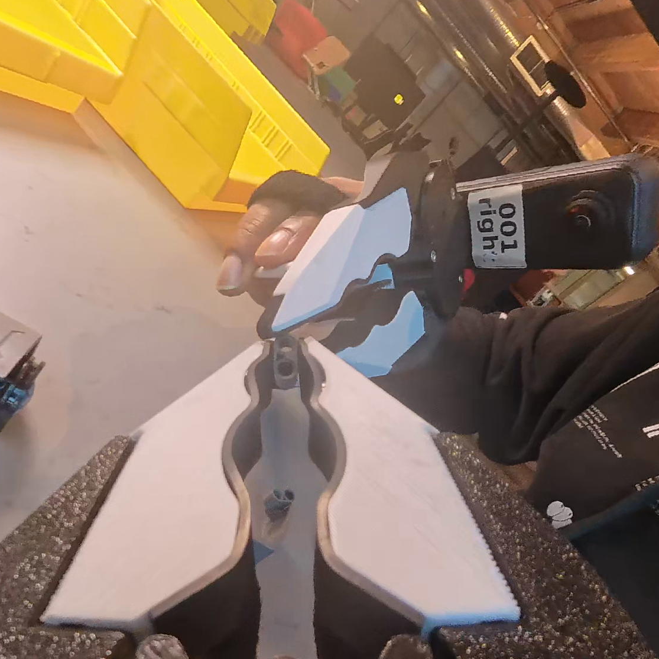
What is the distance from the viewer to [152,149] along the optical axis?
430 millimetres

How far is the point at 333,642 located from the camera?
191 millimetres

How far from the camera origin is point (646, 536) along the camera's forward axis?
23.4 centimetres

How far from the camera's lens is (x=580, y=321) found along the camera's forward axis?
42.0cm

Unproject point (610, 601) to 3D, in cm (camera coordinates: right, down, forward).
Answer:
(3.9, 3.9, 6.4)

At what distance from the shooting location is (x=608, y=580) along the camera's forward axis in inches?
9.01

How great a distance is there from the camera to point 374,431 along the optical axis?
96 millimetres

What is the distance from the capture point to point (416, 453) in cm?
9.1

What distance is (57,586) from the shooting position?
0.060 metres

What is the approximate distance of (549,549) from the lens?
72 mm

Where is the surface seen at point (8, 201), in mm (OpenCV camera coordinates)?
(-178, -66, 263)
